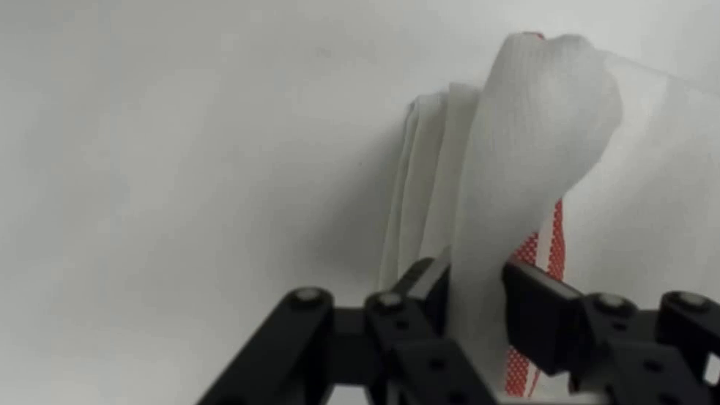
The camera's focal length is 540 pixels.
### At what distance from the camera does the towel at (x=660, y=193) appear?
10.3 inches

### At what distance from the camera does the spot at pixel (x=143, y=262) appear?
11.6 inches

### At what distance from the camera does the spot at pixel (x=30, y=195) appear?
11.8 inches

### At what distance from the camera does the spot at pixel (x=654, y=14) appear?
10.0 inches

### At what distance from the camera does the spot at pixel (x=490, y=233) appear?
5.8 inches

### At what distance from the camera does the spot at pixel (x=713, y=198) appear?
10.2 inches

